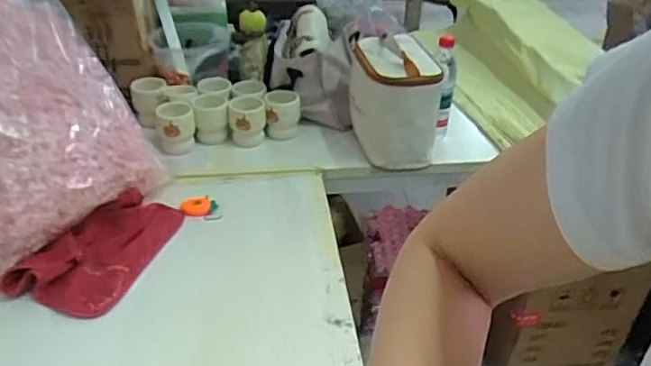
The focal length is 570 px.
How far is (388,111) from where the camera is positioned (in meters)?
1.075

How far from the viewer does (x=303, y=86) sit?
117.9 centimetres

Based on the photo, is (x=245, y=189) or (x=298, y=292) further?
(x=245, y=189)

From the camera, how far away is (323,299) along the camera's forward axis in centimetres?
83.9

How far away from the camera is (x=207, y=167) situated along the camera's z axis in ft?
3.698

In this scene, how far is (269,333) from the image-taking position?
772 mm

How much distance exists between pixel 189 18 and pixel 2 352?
88.2 cm

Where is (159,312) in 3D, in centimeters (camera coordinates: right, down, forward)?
(-22.8, 17.7, 77.6)

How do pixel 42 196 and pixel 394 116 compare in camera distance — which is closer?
pixel 42 196

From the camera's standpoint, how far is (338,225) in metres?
1.612

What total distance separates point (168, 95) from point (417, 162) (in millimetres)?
530

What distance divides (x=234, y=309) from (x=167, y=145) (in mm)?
446

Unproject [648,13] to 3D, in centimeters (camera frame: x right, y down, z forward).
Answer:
(112.1, -58.9, 196.4)

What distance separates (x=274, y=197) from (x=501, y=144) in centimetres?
53.4

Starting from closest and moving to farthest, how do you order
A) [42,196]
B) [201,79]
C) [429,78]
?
[42,196]
[429,78]
[201,79]

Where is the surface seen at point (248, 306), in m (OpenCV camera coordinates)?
(-0.110, 0.176, 0.811)

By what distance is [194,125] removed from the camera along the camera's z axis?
116.2cm

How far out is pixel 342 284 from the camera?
0.873 meters

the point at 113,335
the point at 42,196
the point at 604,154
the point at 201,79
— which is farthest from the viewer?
the point at 201,79

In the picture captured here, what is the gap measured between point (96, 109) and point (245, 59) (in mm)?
444

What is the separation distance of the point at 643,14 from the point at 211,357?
1.937m

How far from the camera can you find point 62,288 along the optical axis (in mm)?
818

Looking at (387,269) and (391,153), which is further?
(387,269)
